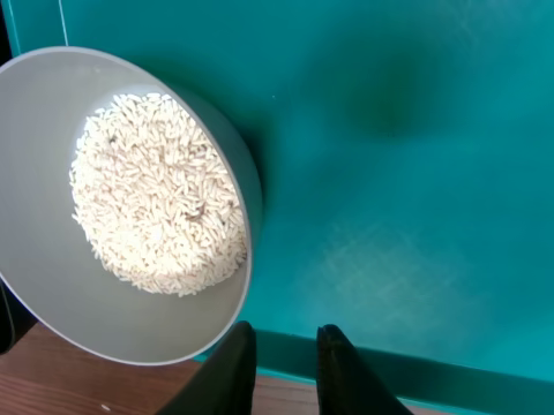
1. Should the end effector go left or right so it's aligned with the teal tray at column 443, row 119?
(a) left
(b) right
(b) right
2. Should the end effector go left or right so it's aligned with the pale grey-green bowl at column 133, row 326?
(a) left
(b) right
(a) left
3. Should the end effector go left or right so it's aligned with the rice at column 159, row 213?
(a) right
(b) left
(b) left
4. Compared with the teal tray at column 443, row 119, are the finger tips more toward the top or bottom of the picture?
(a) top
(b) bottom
(b) bottom
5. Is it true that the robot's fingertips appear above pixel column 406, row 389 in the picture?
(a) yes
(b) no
(a) yes
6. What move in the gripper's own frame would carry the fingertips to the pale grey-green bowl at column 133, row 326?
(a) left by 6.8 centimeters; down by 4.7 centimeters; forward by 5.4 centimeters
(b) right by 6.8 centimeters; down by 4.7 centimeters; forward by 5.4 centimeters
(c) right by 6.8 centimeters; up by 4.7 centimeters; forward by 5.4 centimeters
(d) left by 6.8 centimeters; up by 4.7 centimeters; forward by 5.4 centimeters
(a) left by 6.8 centimeters; down by 4.7 centimeters; forward by 5.4 centimeters
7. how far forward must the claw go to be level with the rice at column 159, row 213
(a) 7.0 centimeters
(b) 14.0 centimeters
(a) 7.0 centimeters
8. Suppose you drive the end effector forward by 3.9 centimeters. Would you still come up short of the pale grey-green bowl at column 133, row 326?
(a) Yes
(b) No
(a) Yes
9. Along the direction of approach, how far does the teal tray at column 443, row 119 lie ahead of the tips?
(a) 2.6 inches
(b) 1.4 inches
(a) 2.6 inches
